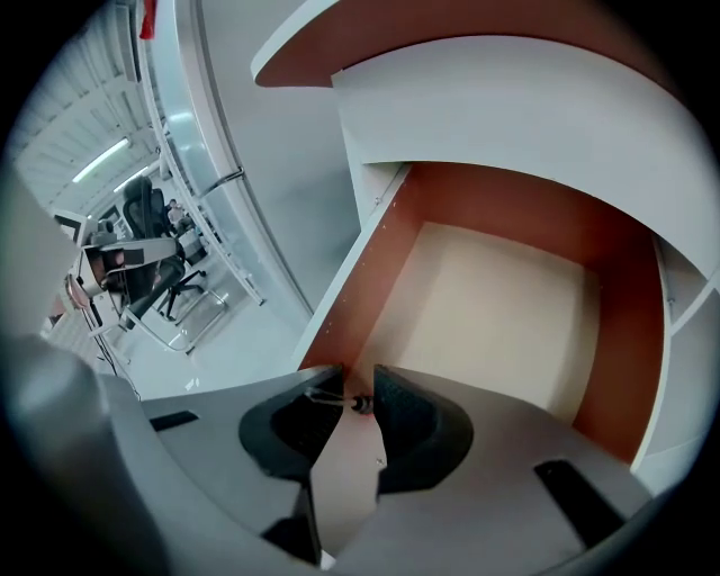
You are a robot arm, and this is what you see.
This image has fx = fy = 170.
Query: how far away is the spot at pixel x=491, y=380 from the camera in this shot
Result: About 134 millimeters.
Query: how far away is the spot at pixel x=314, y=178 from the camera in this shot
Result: About 428 millimeters.
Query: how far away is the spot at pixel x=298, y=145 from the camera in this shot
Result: About 350 millimeters.
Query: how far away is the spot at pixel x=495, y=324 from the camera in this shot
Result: About 152 millimeters.
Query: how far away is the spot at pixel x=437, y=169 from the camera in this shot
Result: About 167 millimeters.
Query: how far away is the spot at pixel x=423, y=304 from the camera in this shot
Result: About 193 millimeters.
